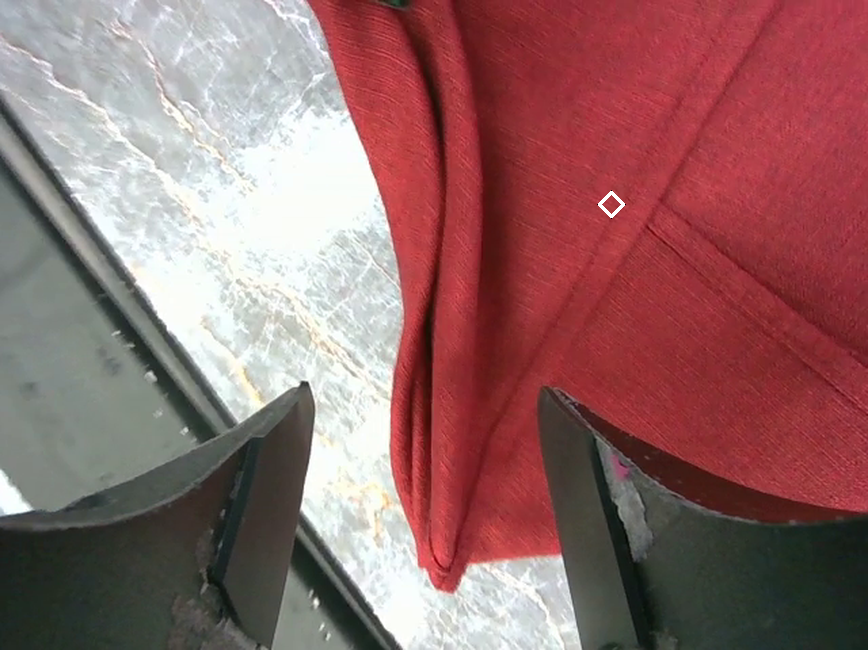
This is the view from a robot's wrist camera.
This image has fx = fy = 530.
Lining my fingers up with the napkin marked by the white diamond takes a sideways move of seven centimetres to the right.
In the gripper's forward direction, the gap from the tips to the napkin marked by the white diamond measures seven centimetres.
